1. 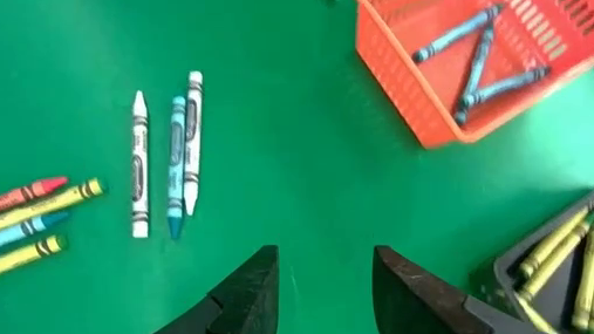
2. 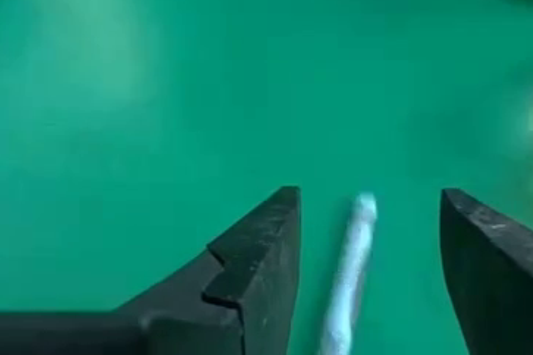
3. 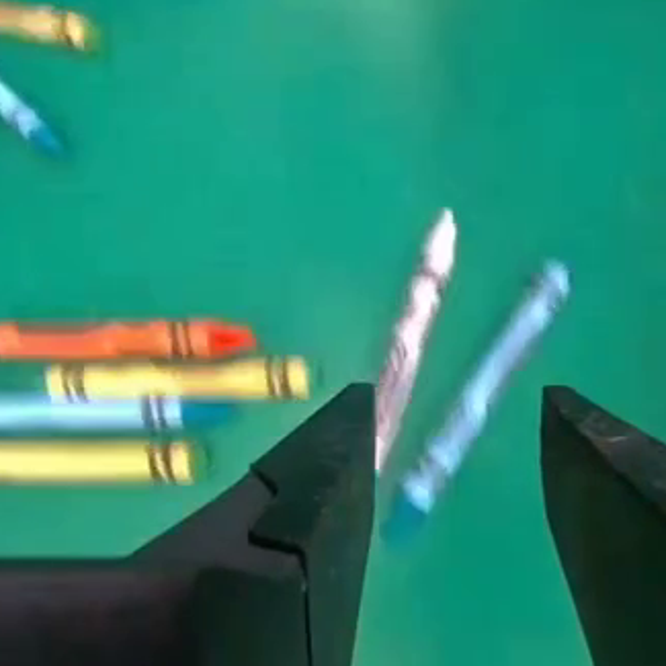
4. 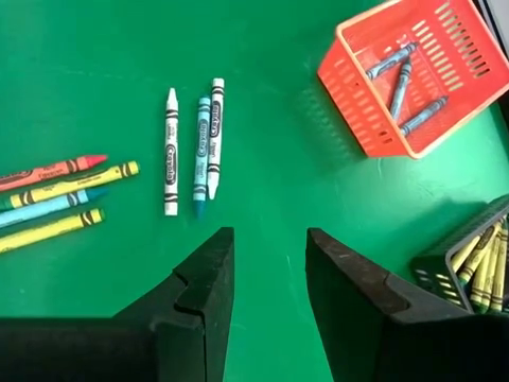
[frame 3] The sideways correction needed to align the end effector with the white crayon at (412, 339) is 0.4 in to the left.
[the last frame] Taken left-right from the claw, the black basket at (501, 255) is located 9.1 in to the right.
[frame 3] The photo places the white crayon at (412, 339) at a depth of 7.5 in.
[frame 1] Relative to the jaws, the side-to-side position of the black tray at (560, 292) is 6.4 in to the right.
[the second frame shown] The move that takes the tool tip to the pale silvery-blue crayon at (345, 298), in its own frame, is 0.3 in to the left, 1.7 in down and 1.0 in forward.
